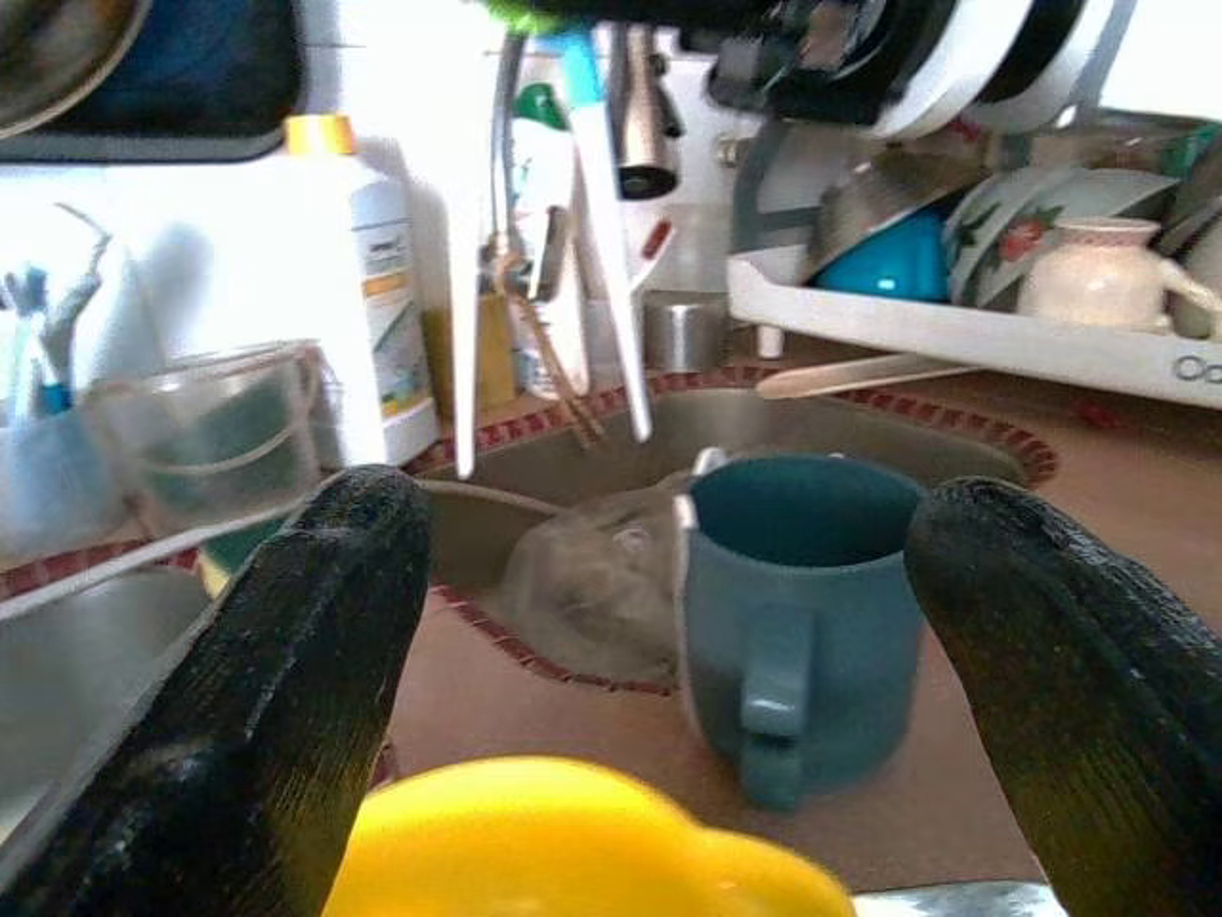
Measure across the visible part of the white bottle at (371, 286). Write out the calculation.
Physical size ≈ 6.7 cm
Edges: (310, 295), (412, 281)
Size in the image = √((412 − 310)² + (295 − 281)²) = 103 px
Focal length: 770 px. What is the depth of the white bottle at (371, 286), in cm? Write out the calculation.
Depth = focal length × physical size ÷ size in the image = 770 × 6.7 ÷ 103 = 50.1 cm
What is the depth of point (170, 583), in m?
0.428
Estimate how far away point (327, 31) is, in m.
0.518
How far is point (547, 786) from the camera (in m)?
0.184
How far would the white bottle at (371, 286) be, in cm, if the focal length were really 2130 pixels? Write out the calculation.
Depth = focal length × physical size ÷ size in the image = 2130 × 6.7 ÷ 103 = 138.6 cm
